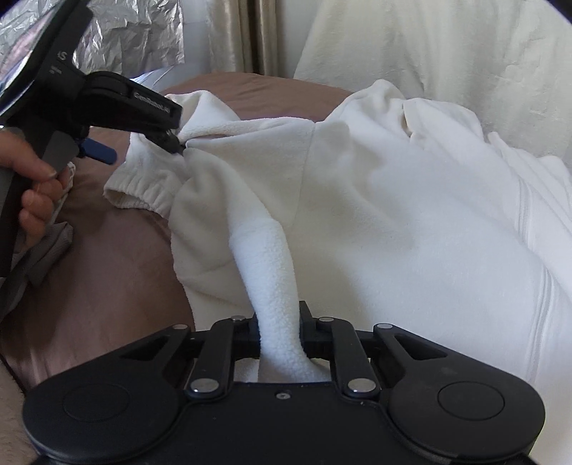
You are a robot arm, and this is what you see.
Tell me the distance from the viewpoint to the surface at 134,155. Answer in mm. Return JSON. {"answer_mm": 244}
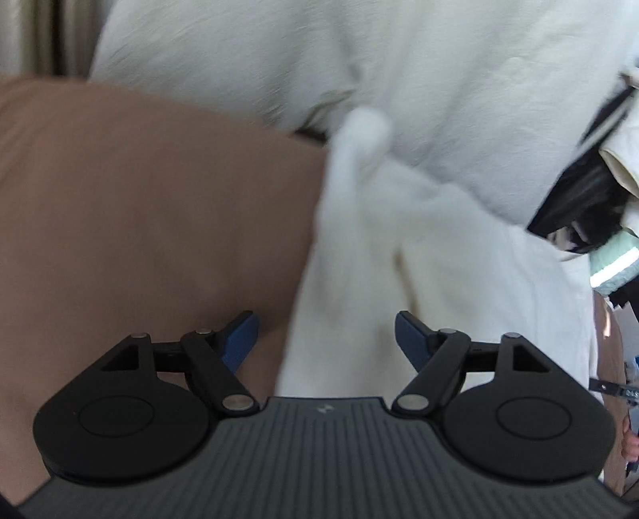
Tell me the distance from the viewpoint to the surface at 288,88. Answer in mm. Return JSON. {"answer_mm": 358}
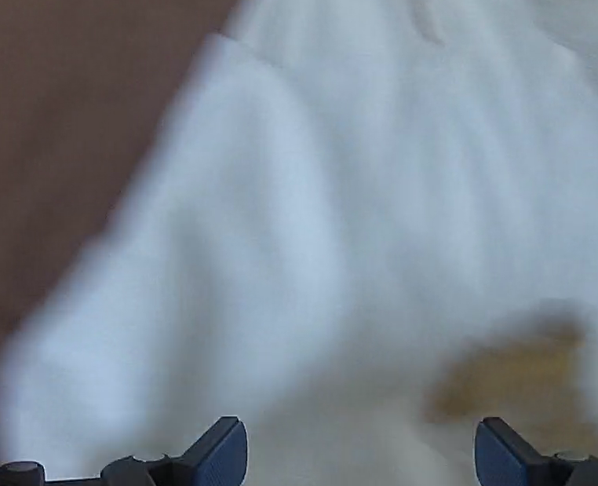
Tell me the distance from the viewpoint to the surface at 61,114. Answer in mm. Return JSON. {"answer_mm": 205}
